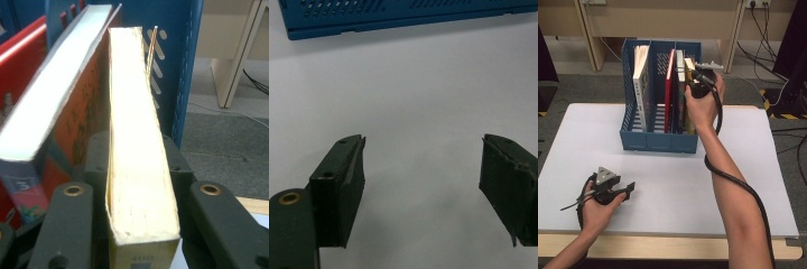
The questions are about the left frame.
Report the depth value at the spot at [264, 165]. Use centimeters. 126.6 cm.
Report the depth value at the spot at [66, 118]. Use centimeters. 10.0 cm.
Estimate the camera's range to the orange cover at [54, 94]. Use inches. 3.8 in.
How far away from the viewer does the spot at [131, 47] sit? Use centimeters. 14.2 cm.
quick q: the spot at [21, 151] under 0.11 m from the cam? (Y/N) Y.
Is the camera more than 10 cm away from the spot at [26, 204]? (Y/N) N.
